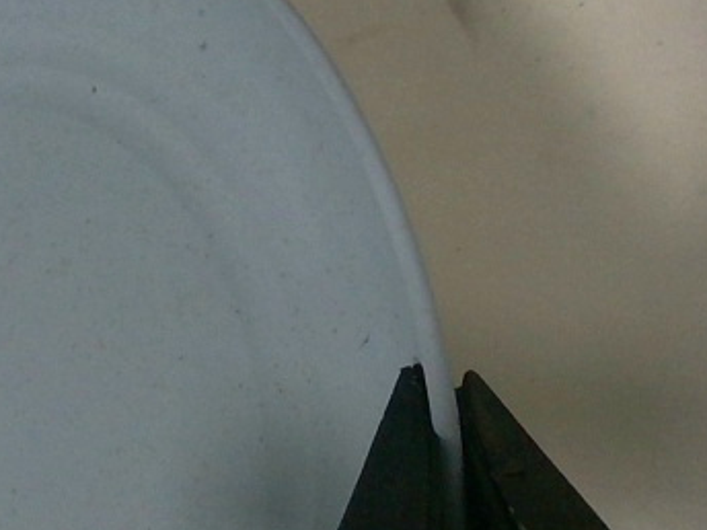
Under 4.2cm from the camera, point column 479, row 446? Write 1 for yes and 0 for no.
0
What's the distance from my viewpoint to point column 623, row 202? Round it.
15cm
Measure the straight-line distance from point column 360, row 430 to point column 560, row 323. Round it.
5cm
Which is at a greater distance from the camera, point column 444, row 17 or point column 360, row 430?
point column 444, row 17
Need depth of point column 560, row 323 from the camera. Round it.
15cm
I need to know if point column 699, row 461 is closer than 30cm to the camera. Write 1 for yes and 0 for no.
1
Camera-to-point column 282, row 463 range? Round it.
13cm
